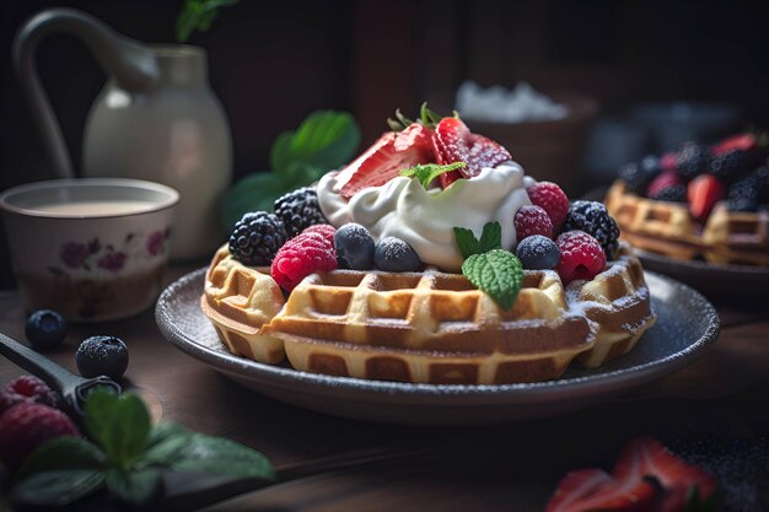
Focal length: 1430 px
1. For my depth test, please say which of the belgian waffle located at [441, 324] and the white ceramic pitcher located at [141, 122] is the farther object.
white ceramic pitcher
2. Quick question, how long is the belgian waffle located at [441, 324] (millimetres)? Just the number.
180
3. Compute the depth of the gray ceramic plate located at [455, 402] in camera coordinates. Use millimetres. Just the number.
542
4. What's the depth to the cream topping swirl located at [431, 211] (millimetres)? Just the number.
614
